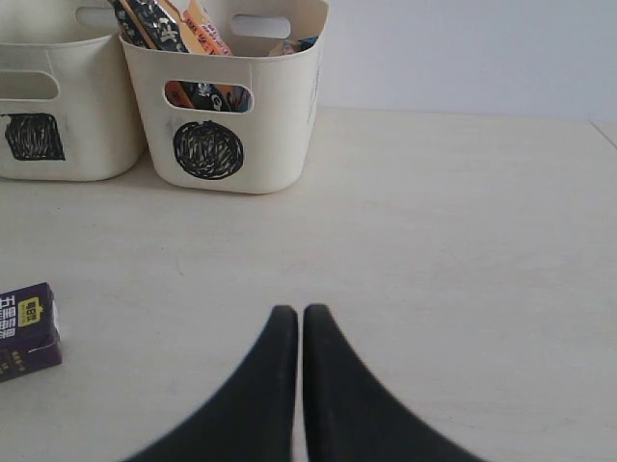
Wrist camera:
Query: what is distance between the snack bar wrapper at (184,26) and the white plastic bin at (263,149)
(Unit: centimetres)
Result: 14.9 centimeters
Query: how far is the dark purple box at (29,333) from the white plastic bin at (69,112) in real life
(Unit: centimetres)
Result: 22.2 centimeters
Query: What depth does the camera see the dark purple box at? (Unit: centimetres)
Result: 29.8 centimeters
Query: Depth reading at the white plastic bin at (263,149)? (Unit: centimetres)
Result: 44.6 centimeters
